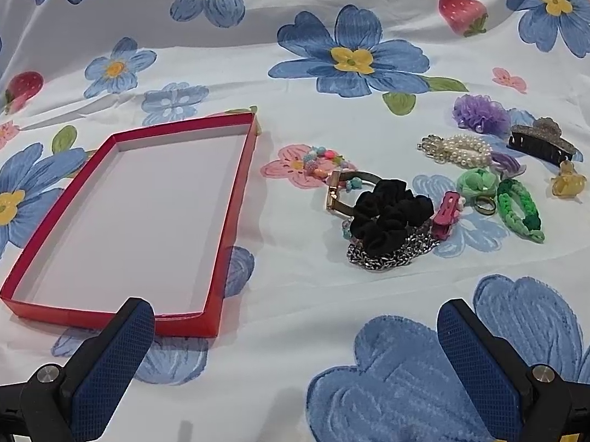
Q: The black scrunchie at 386,212 — how wide is it in reality? Measure in mm.
A: 49
Q: Which object, the purple scrunchie at 477,113 or the black scrunchie at 386,212, has more distance to the camera?
A: purple scrunchie
